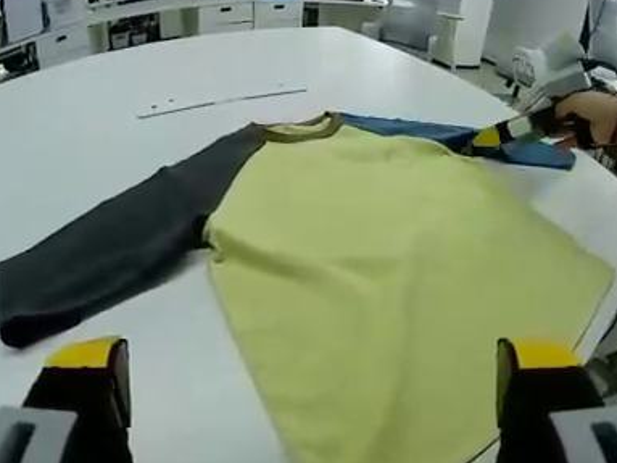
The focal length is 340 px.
**how about the spot at pixel (173, 268), is it farther than 55 centimetres from the camera**
no

**Next, the distance between the yellow-bodied shirt at (398, 281) and the spot at pixel (132, 123). [centimetres]**
43.4

**What distance is the yellow-bodied shirt at (398, 281) from the camera at in centimetres?**
26.7

**Relative to the camera, is the spot at pixel (132, 123) farther off than the spot at pixel (519, 47)?**
no

**From where this photo was taken, how far away is the spot at pixel (447, 207) in centimetres?**
34.1

**Depth estimate for the spot at pixel (226, 133), please. [centimetres]**
43.5

**Please report the distance between the lens and the spot at pixel (277, 155). [centimetres]**
38.7

**Distance of the spot at pixel (467, 197) from the lens in centimetres?**
35.6

